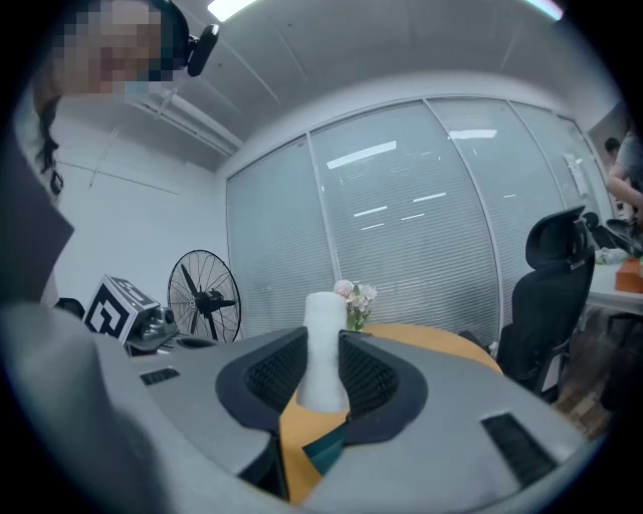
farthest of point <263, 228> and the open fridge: Not in this picture.
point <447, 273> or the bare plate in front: Not in frame.
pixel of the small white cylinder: <325, 351>
